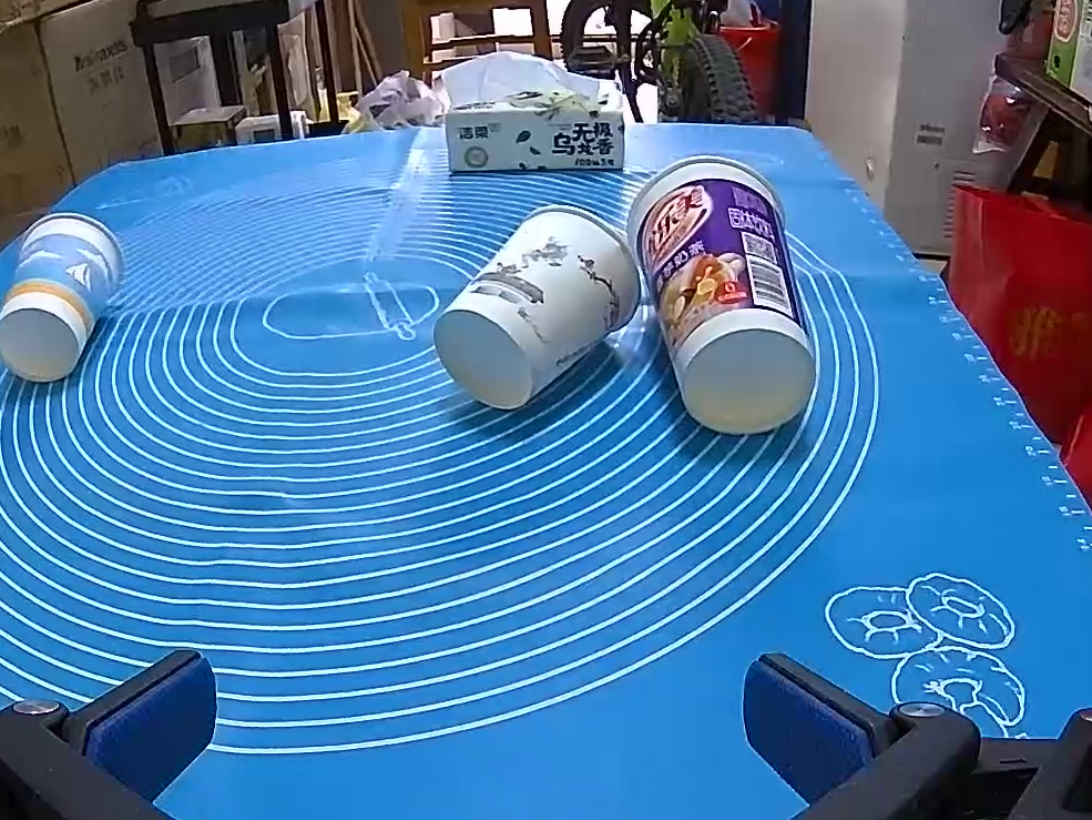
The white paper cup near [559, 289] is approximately 5cm in width.
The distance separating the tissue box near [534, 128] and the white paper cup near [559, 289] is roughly 27cm.
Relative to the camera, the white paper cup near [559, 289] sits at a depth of 32cm.
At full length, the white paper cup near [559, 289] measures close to 9cm.
